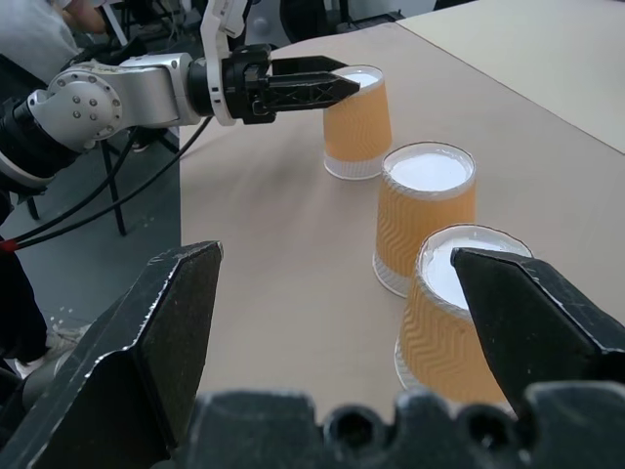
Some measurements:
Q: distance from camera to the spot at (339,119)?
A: The depth is 0.334 meters.
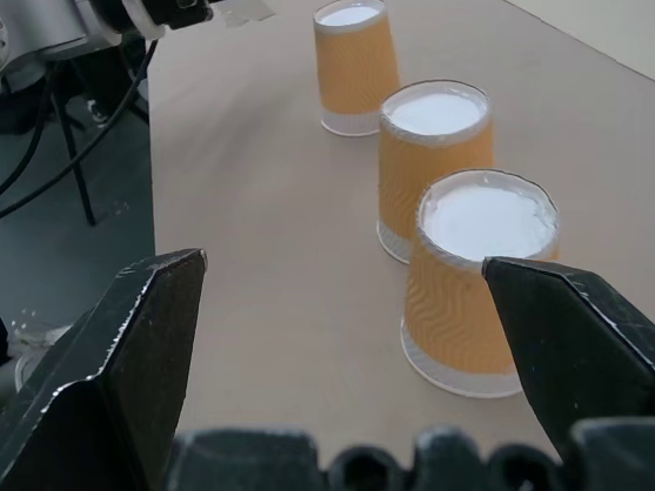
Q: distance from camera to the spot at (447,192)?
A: The depth is 0.183 meters.
